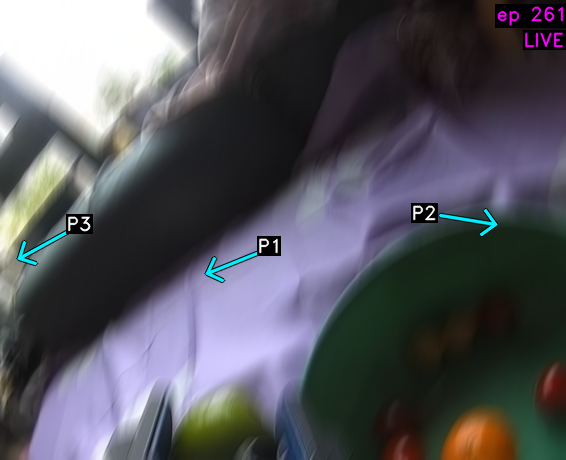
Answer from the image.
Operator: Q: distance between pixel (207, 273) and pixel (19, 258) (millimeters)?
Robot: About 1260 mm apart.
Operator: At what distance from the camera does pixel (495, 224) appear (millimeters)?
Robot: I'd estimate 203 mm.
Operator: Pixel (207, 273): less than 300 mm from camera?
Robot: No
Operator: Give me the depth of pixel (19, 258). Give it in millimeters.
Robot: The depth is 1298 mm.
